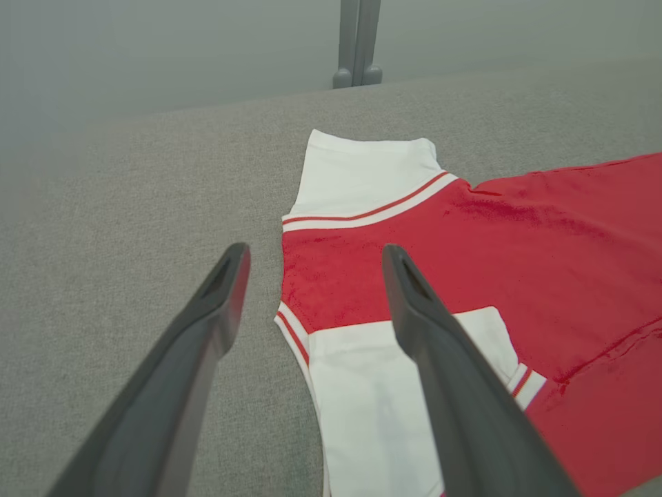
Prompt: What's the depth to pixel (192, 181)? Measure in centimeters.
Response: 31 cm

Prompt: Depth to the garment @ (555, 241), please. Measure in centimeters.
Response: 29 cm

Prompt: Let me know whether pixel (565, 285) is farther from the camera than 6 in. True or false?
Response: true

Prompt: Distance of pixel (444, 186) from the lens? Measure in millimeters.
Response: 307 mm

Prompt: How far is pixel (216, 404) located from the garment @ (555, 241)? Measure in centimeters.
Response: 29 cm

